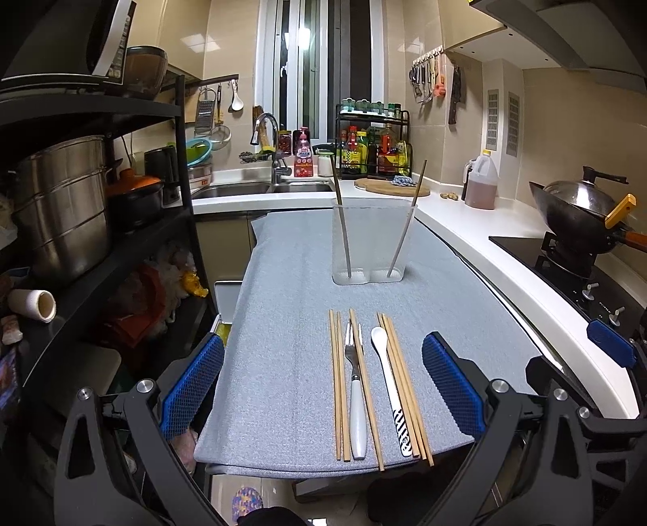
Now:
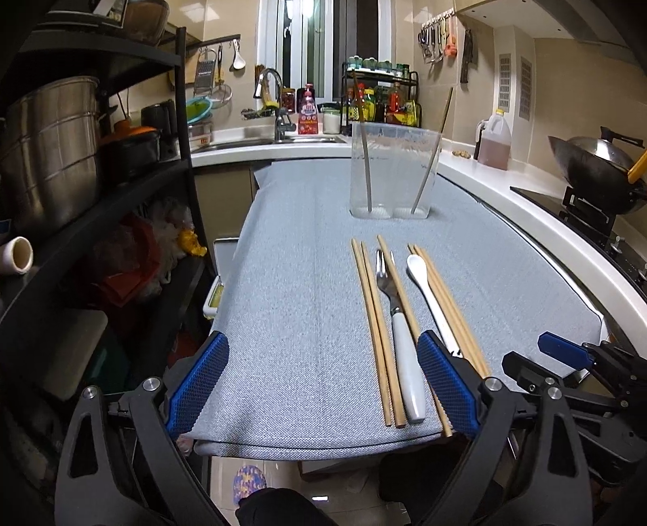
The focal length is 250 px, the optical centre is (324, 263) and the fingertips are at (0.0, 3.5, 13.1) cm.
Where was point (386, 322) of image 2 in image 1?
[347, 386]
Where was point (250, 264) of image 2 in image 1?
[246, 333]
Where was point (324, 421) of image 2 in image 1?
[295, 454]
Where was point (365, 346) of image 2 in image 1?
[329, 404]
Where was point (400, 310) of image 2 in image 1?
[358, 377]
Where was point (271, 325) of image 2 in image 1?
[262, 386]
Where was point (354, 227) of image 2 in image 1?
[333, 295]
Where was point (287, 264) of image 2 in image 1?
[275, 334]
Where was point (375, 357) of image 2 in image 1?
[335, 412]
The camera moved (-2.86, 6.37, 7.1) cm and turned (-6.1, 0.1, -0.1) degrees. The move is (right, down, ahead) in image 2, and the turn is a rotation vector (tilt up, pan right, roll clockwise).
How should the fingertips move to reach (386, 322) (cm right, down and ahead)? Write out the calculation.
Match in image 1: (347, 386)
Lens distortion: small
Corrected for the turn = (347, 386) rotated by (6.1, -0.1, 0.1) degrees = (345, 354)
Disparity in x = 345 − 386 = -41 px
Pixels from centre = 345 − 324 = 21 px
Depth = (focal length × move right − pixels from centre × move ahead) ÷ disparity = (250 × (-2.86) − 21 × 7.1) ÷ (-41) = (-715 − 149.1) ÷ (-41) = -864.1 ÷ (-41) = 21.1 cm
Right of the camera ≈ 5.5 cm
Down from the camera ≈ 5.2 cm
From the fingertips = (right, down, depth) − fingertips = (5.5, 5.2, 21.1) − (0.0, 3.5, 13.1) = (5.5, 1.7, 8.0) cm
Between the fingers? no
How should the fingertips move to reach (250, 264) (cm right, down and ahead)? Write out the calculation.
Match in image 1: (246, 333)
Lens distortion: too large to triangulate
Depth ≈ 28.2 cm
Right of the camera ≈ -8.6 cm
Down from the camera ≈ 0.2 cm
From the fingertips = (right, down, depth) − fingertips = (-8.6, 0.2, 28.2) − (0.0, 3.5, 13.1) = (-8.6, -3.3, 15.1) cm
Between the fingers? no
